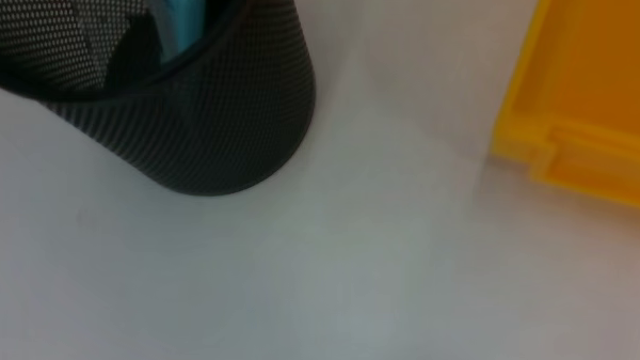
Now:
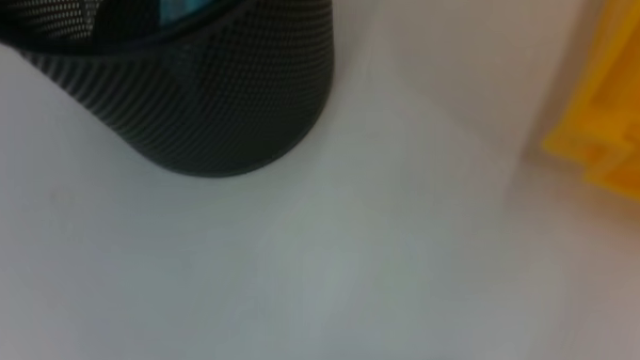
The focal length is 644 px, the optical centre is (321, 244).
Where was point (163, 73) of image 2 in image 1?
[161, 108]
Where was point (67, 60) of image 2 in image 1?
[84, 106]
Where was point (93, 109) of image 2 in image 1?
[110, 146]
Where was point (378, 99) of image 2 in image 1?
[355, 121]
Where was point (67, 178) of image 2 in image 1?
[91, 204]
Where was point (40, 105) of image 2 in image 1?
[65, 143]
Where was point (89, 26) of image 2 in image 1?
[101, 73]
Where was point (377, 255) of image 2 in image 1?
[360, 257]
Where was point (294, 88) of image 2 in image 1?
[276, 115]
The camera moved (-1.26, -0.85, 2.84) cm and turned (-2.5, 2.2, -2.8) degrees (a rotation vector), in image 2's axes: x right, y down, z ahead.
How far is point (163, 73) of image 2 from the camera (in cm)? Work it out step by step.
Match in image 1: (161, 108)
Lens distortion: small
With the camera's turn undone = (161, 108) rotated by (2.5, -2.2, 2.8) degrees = (140, 68)
Parallax in x = 140 - 163 = -23 px
Pixels from centre = 140 - 321 = -181 px
Depth = (focal length · move right - pixels from centre · move ahead) / parallax = (644 · (-1.26) - (-181) · 2.84) / (-23) = (-811.44 - (-514.04)) / (-23) = -297.4 / (-23) = 12.9 cm
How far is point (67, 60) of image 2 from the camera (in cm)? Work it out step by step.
Match in image 1: (84, 106)
Lens distortion: small
With the camera's turn undone = (84, 106) rotated by (2.5, -2.2, 2.8) degrees = (61, 62)
Parallax in x = 61 - 67 = -6 px, too small to triangulate
Depth ≈ 11.5 cm
